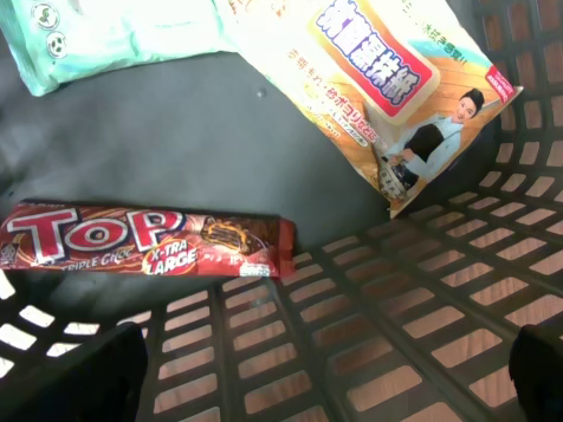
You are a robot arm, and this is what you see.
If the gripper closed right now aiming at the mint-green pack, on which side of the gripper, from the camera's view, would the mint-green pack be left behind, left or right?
left
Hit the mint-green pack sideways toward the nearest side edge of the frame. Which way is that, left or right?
left
